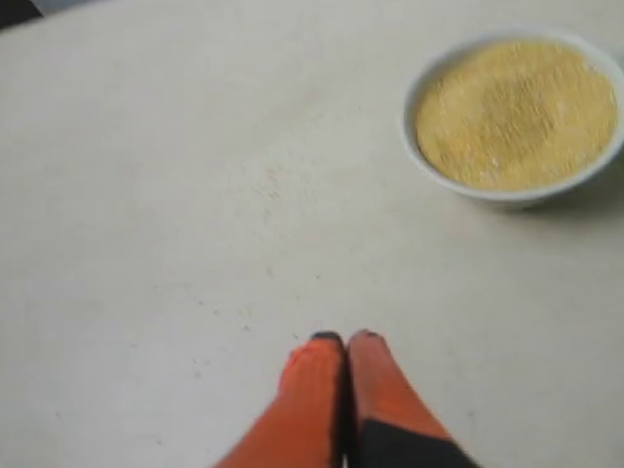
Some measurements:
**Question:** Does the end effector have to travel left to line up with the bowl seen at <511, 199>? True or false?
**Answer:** False

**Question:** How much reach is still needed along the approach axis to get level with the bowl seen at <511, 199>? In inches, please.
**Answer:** Roughly 8.0 in

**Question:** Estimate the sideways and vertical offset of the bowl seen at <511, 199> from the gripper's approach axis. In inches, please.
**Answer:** Right by 3.4 in and down by 1.4 in

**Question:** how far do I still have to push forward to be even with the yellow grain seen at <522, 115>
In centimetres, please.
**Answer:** Roughly 24.8 cm

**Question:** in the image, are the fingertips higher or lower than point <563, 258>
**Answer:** Lower

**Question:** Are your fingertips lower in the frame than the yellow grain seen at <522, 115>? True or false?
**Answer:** True

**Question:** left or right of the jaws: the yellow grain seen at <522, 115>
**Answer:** Right

